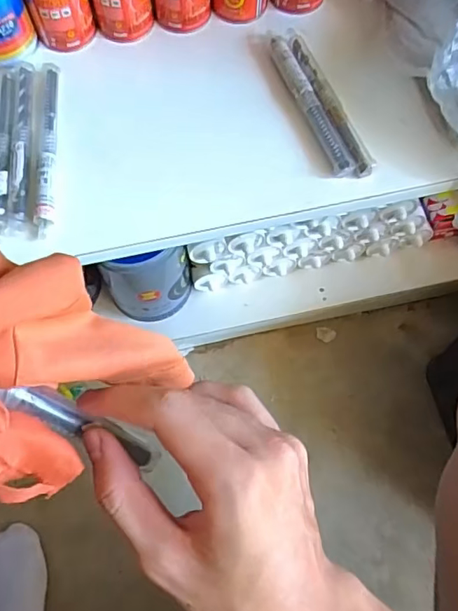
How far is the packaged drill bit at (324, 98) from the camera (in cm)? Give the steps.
Edges: (280, 34), (360, 178)
Actual span ≈ 14.9 cm
Apparent span = √((360 - 280)² + (178 - 34)²) = 165 px
Focal length ≈ 530 px
Distance from the camera = focal length × actual span / apparent span = 530 × 14.9 / 165 = 47.9 cm
